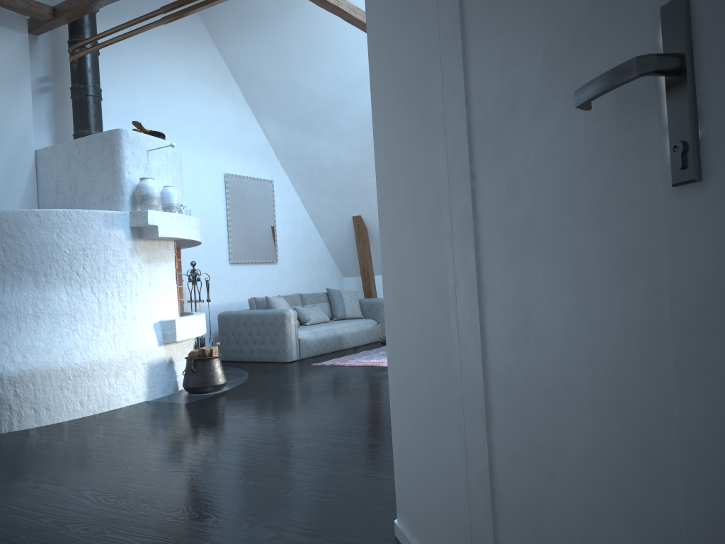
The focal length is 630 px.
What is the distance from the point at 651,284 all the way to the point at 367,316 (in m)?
8.33

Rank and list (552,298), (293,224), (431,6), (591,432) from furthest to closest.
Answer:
(293,224)
(431,6)
(552,298)
(591,432)

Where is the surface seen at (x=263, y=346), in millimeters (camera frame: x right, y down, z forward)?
(-1162, 873, 7334)

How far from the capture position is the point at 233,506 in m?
2.59

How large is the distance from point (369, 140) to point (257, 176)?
5.54 feet

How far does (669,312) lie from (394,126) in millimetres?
1308

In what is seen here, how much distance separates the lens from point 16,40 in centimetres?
582

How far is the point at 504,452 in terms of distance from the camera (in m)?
1.29

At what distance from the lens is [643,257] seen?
82 cm

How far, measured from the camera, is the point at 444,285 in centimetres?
160

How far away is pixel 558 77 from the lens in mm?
1004

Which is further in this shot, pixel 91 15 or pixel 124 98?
pixel 124 98

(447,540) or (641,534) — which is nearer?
(641,534)

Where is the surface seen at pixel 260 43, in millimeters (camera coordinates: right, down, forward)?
(-1299, -2920, 8028)

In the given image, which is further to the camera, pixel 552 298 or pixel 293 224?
pixel 293 224

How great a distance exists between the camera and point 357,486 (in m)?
2.73

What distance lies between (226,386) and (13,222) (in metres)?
2.24

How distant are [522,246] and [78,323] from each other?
445 centimetres

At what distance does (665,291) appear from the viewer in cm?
79

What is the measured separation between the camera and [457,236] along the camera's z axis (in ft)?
4.80

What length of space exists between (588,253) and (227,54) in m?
8.20

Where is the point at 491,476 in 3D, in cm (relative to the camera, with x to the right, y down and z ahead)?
(28, 44, 136)

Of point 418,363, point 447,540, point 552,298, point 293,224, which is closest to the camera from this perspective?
point 552,298
